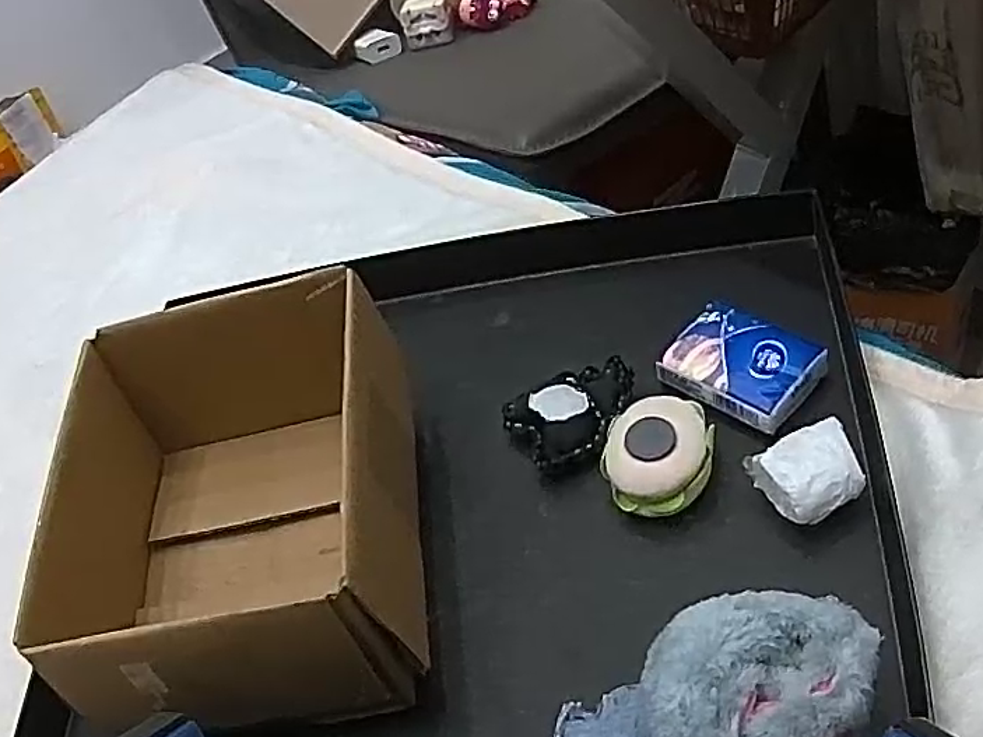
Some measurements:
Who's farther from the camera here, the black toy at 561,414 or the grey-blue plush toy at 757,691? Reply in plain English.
Of the black toy at 561,414 and the grey-blue plush toy at 757,691, the camera is farther from the black toy.

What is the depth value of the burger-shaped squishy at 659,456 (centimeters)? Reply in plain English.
In this image, the depth of the burger-shaped squishy at 659,456 is roughly 47.6 centimeters.

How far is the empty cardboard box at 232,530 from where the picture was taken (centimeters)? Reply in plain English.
In camera coordinates, the empty cardboard box at 232,530 has a depth of 52.9 centimeters.

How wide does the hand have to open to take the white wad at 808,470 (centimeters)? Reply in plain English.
The width across the white wad at 808,470 works out to 4.5 centimeters.

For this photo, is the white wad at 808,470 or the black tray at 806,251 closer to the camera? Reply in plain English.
Measured from the camera, the closer of the white wad at 808,470 and the black tray at 806,251 is the white wad.

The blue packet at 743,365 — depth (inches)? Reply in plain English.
The distance between the lens and the blue packet at 743,365 is 19.8 inches.

